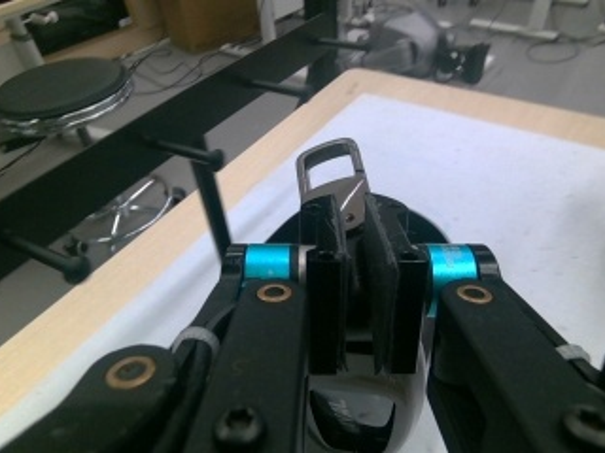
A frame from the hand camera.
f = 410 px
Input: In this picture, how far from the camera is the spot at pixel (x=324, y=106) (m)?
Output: 0.598 metres
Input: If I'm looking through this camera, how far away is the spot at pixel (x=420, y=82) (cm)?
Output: 64.4 centimetres
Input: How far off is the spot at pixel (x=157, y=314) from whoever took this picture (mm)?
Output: 339 millimetres
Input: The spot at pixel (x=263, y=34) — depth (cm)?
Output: 236.8 centimetres
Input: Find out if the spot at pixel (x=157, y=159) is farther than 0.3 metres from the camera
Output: no
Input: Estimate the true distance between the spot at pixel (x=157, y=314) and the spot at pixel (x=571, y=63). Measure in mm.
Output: 2506 millimetres
